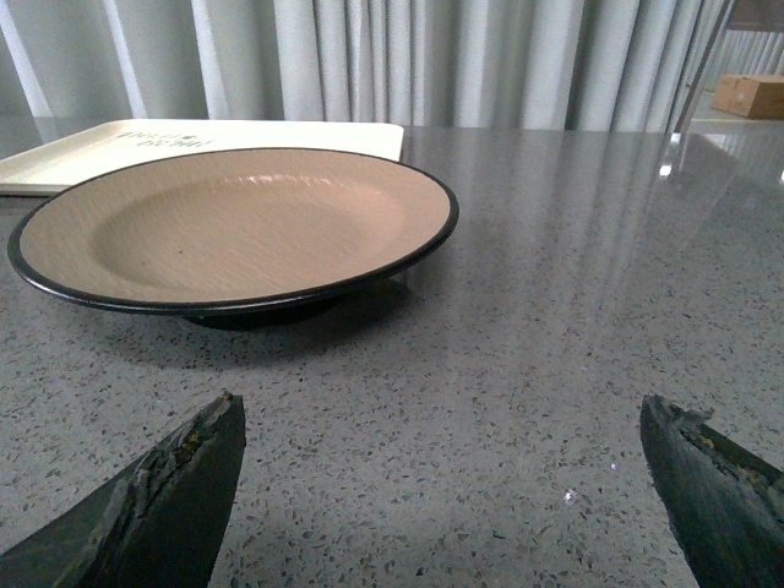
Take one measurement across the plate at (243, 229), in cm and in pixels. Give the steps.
Real span ≈ 21.5 cm
Edge pixels: (8, 249), (456, 214)
Span in pixels = √((456 − 8)² + (249 − 214)²) = 449 px
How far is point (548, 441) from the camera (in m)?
0.185
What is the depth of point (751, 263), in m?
0.323
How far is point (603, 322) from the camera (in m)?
0.258
